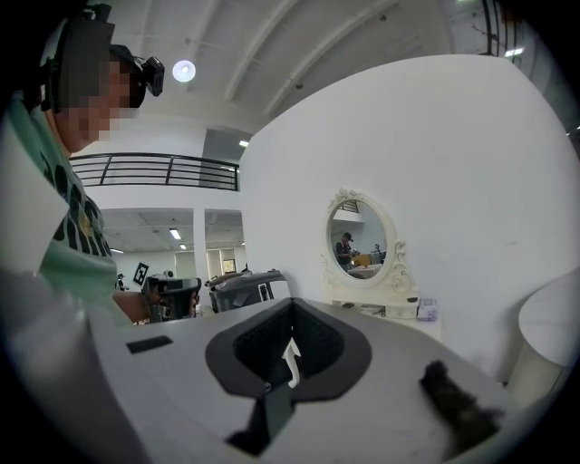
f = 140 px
[request] At what distance from the camera does pixel column 179, row 169 appear?
A. 7.7 feet
B. 13.3 feet
[reply] A.
[request] What's the camera's distance to pixel column 289, row 253?
A. 4.9 feet
B. 3.5 feet
[reply] A.
[request] From this vantage point, how far off is pixel column 353, row 251?
A. 1.4 feet
B. 14.8 feet
C. 3.1 feet
D. 6.8 feet
[reply] C.
[request] What depth does the camera see pixel column 293, row 323 at?
A. 0.3 feet
B. 0.2 feet
C. 0.6 feet
[reply] A.
[request] Can you tell me which is farther away, pixel column 239, row 264 or pixel column 274, row 116?
A. pixel column 239, row 264
B. pixel column 274, row 116
[reply] A.
[request] I want to know how far pixel column 269, row 225 is from the camera.
A. 6.1 feet
B. 11.1 feet
[reply] A.
[request] How far is pixel column 179, row 169 located from pixel column 274, row 116?
A. 7.0 feet
B. 12.9 feet
[reply] B.
